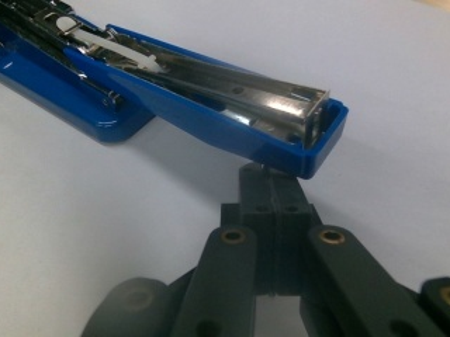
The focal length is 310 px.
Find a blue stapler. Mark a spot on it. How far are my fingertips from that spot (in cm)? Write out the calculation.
Where the fingertips would meet: at (260, 185), depth ≈ 11.2 cm
Blue stapler: at (106, 76), depth ≈ 12.3 cm
Ahead = object depth - fingertip depth = 12.3 - 11.2 = 1.1 cm
Right of the fingertips ≈ -6.1 cm
Down from the fingertips ≈ -4.3 cm
Straight-line distance = √(ahead² + right² + down²) = √(1.1² + (-6.1)² + (-4.3)²) = 7.5 cm
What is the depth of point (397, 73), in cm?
16.9
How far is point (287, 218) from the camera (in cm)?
7.5
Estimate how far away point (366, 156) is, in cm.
13.7
